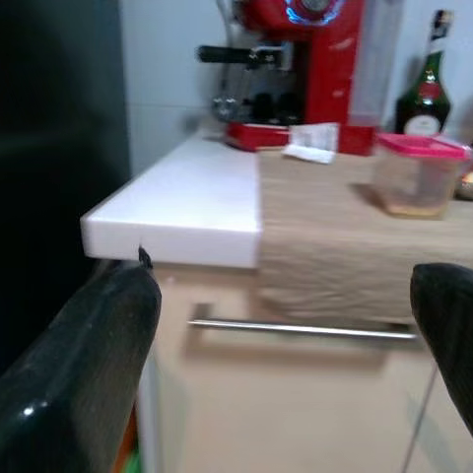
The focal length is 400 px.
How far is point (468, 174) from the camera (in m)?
0.433
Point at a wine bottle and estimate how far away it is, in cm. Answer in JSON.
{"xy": [423, 108], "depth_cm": 71.2}
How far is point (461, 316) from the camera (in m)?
0.080
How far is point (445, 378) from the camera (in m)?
0.087
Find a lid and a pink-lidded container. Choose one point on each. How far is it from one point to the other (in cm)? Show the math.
Lid: pixel (408, 145), depth ~ 36.3 cm
Pink-lidded container: pixel (417, 171), depth ~ 35.5 cm
Offset across the image ~ 2.6 cm
Depth offset = 36.3 - 35.5 = 0.8 cm
Distance = sqrt(offset across the image**2 + depth offset**2) = sqrt(2.6**2 + 0.8**2) = 2.7 cm
